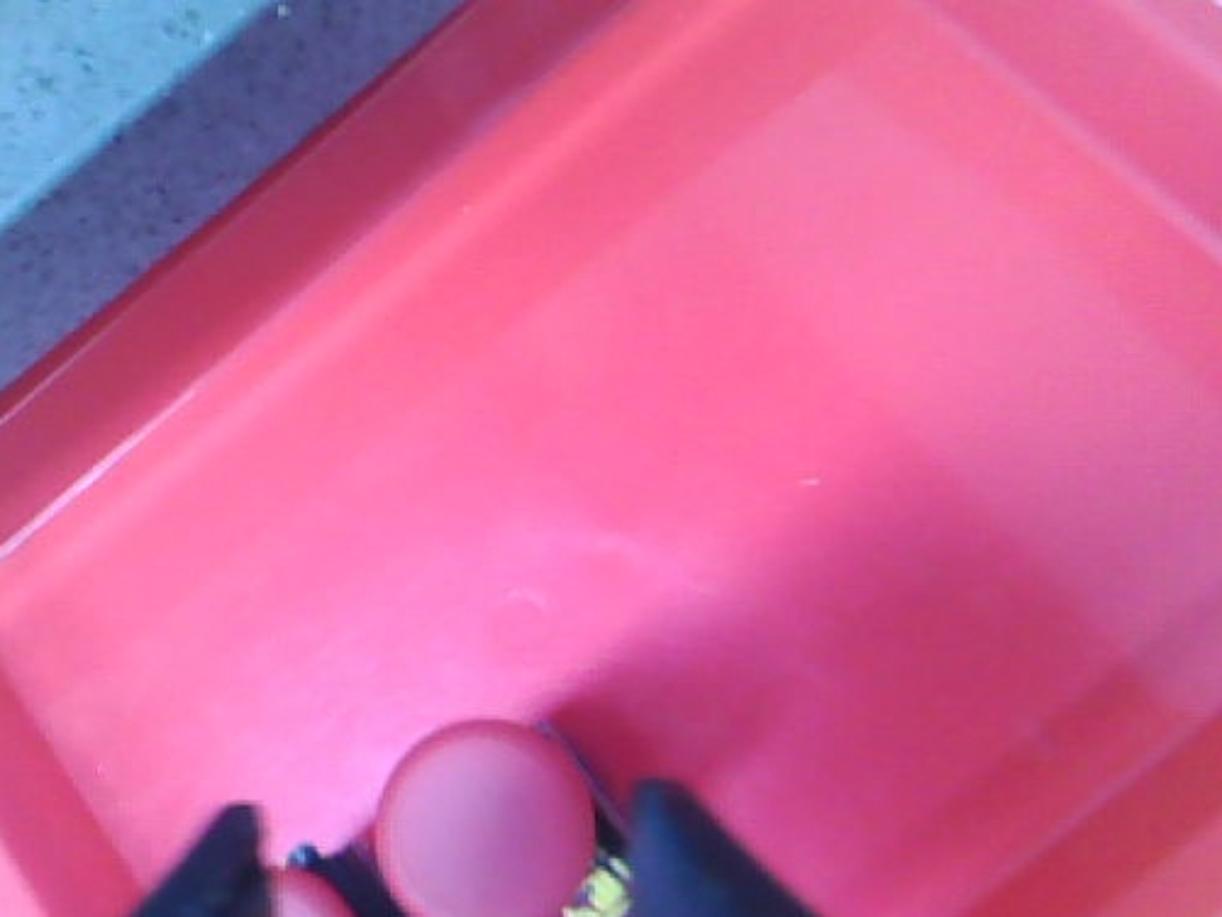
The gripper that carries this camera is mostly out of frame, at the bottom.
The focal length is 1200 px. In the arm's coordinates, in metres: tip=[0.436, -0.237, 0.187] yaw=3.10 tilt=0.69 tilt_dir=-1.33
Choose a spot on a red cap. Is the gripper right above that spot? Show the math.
Red cap: at (484, 827)
Where the gripper would land: (586, 900)
Error right in the image ≈ -0.016 m
Error up in the image ≈ 0.011 m
Image right, in the arm's axes = (cos(yaw), sin(yaw)) = (cos(3.10), sin(3.10)) = (-0.999, 0.042)
Image up, in the arm's axes = (-sin(yaw), cos(yaw)) = (-0.042, -0.999)
Move = error right × image right + error up × image up = -0.016 × (-0.999, 0.042) + 0.011 × (-0.042, -0.999) = (0.016, -0.012) m
New position = tip + move = (0.436, -0.237) + (0.016, -0.012) = (0.452, -0.249) m
Length of the move = √(0.016² + (-0.012)²) = 0.02000 m
Lined up (within 0.02 m)? 0.02000 ≥ 0.02, so no
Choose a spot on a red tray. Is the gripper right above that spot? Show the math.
Red tray: at (713, 388)
Where the gripper would land: (586, 900)
Error right in the image ≈ 0.028 m
Error up in the image ≈ 0.117 m
Image right, in the arm's axes = (cos(yaw), sin(yaw)) = (cos(3.10), sin(3.10)) = (-0.999, 0.042)
Image up, in the arm's axes = (-sin(yaw), cos(yaw)) = (-0.042, -0.999)
Move = error right × image right + error up × image up = 0.028 × (-0.999, 0.042) + 0.117 × (-0.042, -0.999) = (-0.033, -0.116) m
New position = tip + move = (0.436, -0.237) + (-0.033, -0.116) = (0.403, -0.353) m
Length of the move = √((-0.033)² + (-0.116)²) = 0.121 m
Lined up (within 0.02 m)? 0.121 ≥ 0.02, so no
